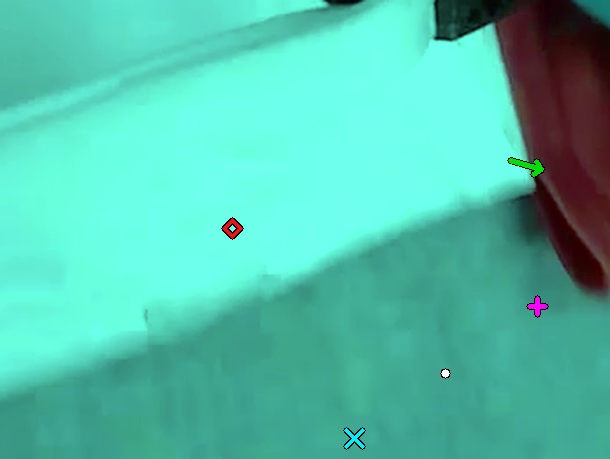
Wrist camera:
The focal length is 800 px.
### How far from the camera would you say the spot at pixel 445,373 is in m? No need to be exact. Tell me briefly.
Its depth is about 0.23 meters.

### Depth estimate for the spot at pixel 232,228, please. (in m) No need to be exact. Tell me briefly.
Looks like 0.20 meters.

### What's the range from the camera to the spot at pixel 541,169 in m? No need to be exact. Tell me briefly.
About 0.20 meters from the camera.

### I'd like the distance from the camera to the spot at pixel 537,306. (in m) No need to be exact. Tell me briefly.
Maybe 0.22 meters.

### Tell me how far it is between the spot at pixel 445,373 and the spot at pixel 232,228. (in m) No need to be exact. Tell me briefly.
Around 0.07 meters.

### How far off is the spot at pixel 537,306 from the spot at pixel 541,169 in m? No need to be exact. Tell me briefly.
The distance is about 0.04 meters.

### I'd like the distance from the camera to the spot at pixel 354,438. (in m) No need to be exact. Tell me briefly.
Looks like 0.23 meters.

